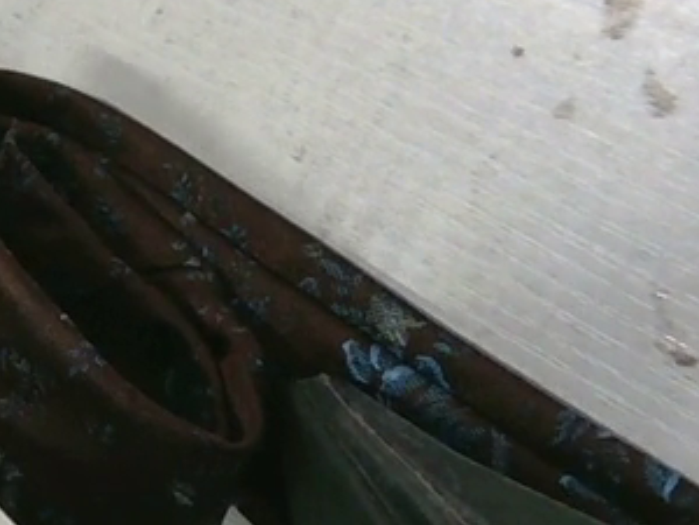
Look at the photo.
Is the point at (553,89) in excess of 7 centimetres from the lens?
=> yes
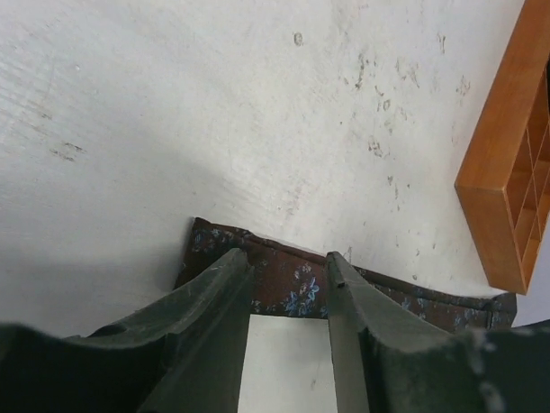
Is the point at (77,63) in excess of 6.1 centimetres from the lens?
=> yes
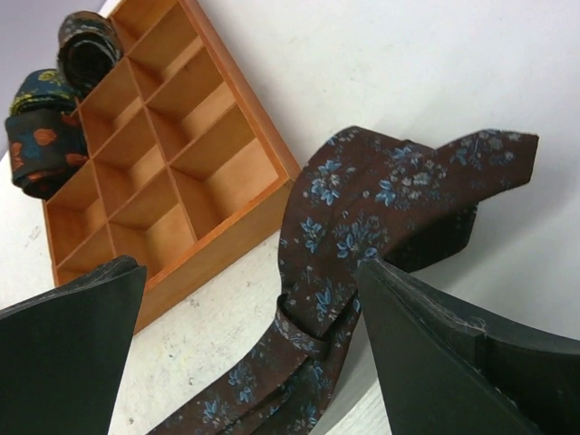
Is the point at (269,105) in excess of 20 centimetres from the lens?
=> yes
